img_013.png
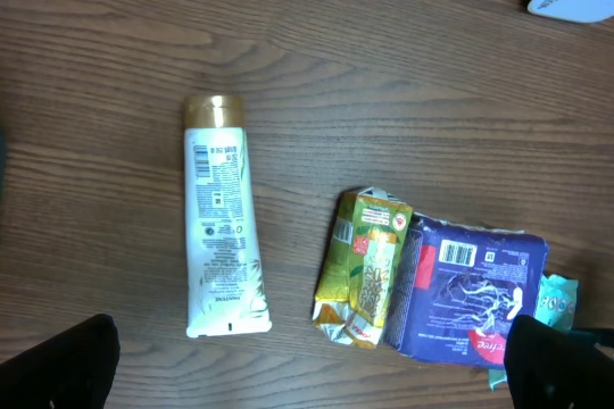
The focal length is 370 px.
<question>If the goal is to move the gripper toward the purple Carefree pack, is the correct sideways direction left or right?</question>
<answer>right</answer>
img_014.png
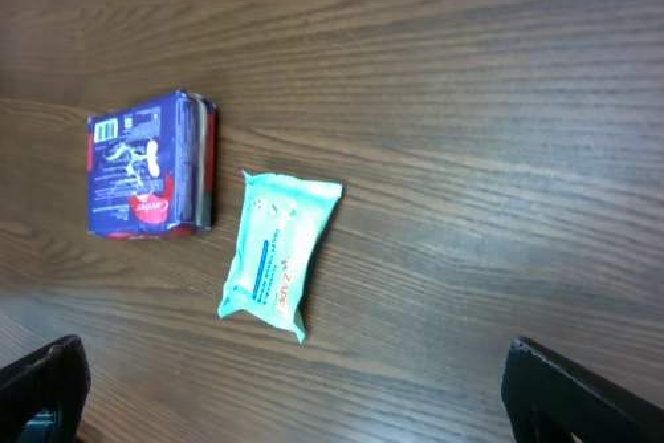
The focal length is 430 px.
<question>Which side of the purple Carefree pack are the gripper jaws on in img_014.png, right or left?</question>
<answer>right</answer>
